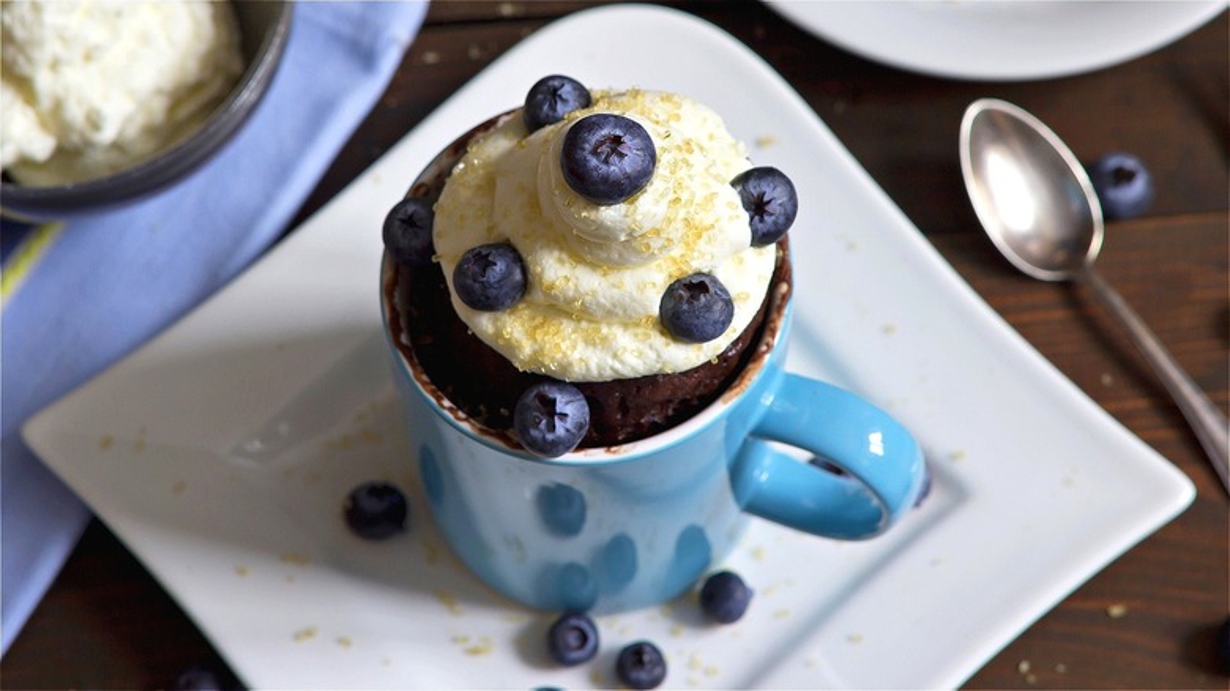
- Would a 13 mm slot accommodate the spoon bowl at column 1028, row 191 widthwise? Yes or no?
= No.
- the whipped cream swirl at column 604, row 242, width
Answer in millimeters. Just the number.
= 62
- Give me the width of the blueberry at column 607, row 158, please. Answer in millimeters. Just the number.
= 17
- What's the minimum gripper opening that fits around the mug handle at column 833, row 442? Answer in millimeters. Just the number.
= 37
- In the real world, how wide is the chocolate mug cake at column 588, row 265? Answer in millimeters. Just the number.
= 80
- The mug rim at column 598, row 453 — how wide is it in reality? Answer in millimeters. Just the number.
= 72
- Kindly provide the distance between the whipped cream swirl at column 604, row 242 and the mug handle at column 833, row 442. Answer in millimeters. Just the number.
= 67
